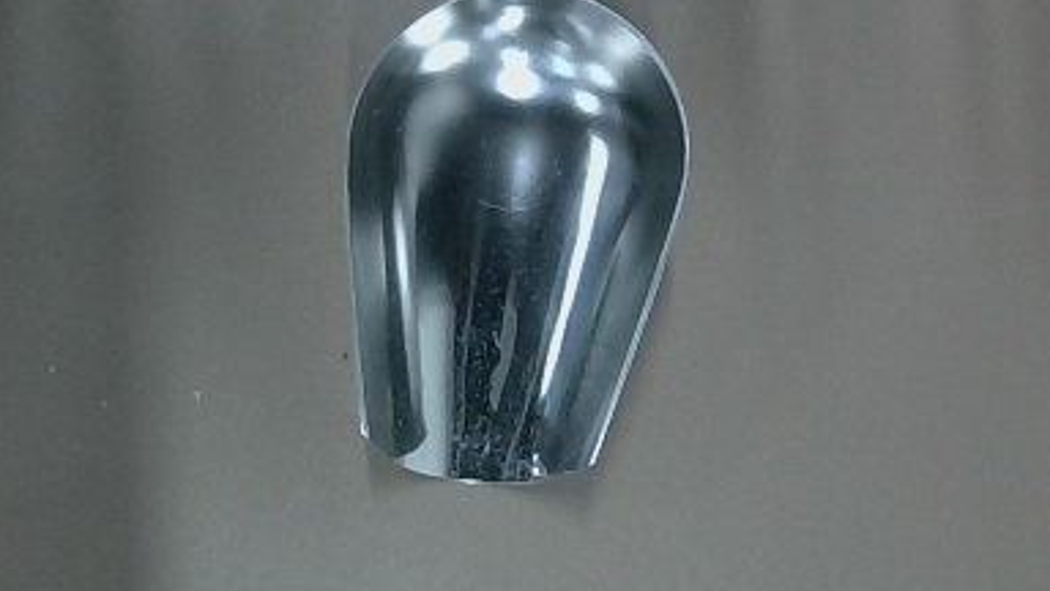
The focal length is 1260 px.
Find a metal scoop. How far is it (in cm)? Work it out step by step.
Location: (515, 138)
Opposite edges: (378, 62), (660, 62)
Size in pixels = 660 - 378 = 282 px
True size ≈ 7.9 cm
Depth = focal length × true size / size in pixels = 1260 × 7.9 / 282 = 35.3 cm
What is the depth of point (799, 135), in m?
0.404
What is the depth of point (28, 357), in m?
0.377
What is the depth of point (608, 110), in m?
0.355
